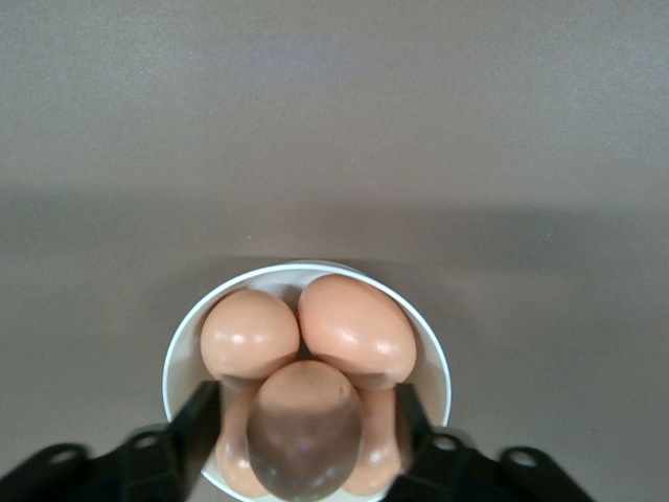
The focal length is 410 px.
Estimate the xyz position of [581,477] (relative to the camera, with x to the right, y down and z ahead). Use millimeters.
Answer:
(140, 129, 229)

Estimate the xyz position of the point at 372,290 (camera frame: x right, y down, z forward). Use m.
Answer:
(0.015, 0.016, 0.169)

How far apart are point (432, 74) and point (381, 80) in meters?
0.022

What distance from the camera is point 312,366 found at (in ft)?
0.507

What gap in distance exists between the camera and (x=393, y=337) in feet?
0.536

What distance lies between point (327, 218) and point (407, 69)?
0.074m

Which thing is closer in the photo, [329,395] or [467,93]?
[329,395]

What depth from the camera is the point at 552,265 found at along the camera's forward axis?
7.79 inches

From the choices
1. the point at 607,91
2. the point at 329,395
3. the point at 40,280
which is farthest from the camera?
the point at 40,280

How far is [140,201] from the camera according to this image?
7.54 inches

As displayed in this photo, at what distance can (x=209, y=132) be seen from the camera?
18.3 cm

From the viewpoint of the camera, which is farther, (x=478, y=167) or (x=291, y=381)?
(x=478, y=167)

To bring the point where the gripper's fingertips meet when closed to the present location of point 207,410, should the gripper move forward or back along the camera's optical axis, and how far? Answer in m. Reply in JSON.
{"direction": "back", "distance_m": 0.024}

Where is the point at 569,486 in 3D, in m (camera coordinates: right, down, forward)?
(0.054, 0.055, 0.094)

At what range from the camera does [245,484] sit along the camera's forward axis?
16.4cm

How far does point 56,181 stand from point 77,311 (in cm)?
6.6

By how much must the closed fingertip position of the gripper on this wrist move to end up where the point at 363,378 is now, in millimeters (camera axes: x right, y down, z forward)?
(22, -8, 2)

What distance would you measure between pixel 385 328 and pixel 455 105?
0.338ft

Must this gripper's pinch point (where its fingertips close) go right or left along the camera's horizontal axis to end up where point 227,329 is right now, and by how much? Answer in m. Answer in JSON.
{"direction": "left", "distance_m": 0.033}

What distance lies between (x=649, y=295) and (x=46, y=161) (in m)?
0.300

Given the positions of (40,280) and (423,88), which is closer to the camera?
(423,88)

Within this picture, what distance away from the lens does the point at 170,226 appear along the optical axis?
7.65 inches

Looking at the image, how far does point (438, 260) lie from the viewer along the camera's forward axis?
19.8cm

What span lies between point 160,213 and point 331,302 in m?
0.095

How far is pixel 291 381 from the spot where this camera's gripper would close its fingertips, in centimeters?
2.2

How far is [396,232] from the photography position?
0.194 meters

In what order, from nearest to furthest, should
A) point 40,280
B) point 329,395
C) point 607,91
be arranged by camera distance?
point 329,395 → point 607,91 → point 40,280
